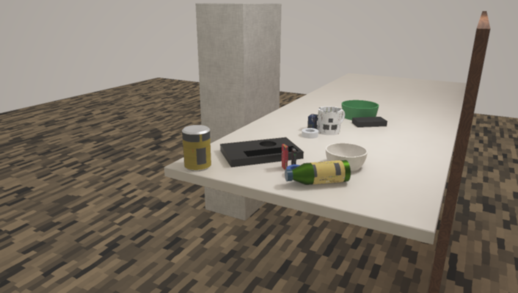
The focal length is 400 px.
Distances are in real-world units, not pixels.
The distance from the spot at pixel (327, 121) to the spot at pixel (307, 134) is 86 mm.
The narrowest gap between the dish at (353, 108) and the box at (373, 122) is 11 mm.
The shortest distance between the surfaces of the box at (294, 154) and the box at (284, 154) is 15 mm.
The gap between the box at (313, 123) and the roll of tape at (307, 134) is 9 mm.
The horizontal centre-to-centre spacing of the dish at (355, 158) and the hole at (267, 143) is 243 mm.
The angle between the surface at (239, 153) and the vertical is 90 deg.
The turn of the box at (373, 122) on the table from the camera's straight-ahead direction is 82 deg.
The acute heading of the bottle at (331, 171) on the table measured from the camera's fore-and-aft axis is 79 deg.
